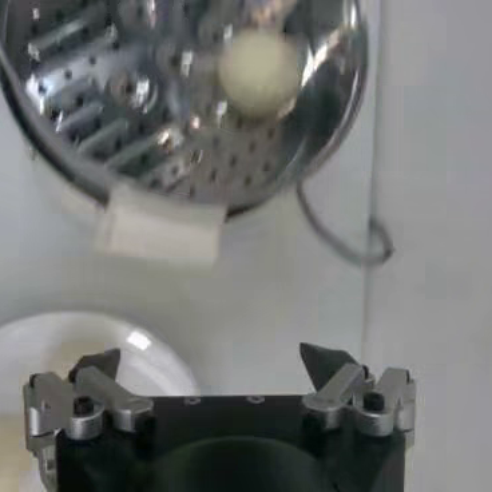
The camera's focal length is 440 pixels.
How wide is the baozi, for grasping purposes?
A: 13in B: 6in C: 1in D: 3in
=> D
Now determine: the steamer or the plate, which is farther from the camera?
A: the plate B: the steamer
=> A
Looking at this photo, what's the depth of the baozi?
A: 28in B: 14in
=> B
